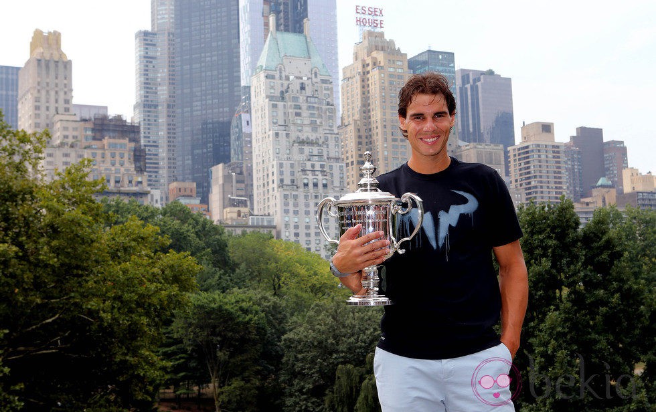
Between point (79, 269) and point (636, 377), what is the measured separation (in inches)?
716

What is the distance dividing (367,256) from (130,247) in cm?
1941

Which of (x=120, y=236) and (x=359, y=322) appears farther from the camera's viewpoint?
(x=359, y=322)

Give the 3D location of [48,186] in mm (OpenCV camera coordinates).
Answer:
(-7957, -562, 19953)

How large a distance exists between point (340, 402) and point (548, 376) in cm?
1227

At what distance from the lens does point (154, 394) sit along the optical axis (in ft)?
81.4

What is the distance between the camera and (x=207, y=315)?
3694cm

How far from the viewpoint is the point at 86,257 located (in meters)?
19.4

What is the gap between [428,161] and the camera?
4.02 m

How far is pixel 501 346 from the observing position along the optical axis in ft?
12.4

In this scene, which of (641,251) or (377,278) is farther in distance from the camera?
(641,251)

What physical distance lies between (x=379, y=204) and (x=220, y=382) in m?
36.1

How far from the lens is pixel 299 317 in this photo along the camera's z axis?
41531 millimetres

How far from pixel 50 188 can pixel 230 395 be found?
1891 centimetres

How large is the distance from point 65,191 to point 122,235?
2705 mm

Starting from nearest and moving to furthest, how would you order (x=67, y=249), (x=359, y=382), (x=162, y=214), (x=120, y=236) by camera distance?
(x=67, y=249), (x=120, y=236), (x=359, y=382), (x=162, y=214)

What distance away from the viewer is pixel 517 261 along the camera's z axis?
399 centimetres

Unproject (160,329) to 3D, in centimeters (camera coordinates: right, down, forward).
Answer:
(-550, 406, 2306)

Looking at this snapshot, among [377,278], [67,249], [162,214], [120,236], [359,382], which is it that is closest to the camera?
[377,278]

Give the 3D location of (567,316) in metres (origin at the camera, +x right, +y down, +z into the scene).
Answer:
(7.74, 3.57, 22.59)

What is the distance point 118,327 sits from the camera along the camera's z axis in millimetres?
19922

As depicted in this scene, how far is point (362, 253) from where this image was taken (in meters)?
3.73

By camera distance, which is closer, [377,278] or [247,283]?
[377,278]
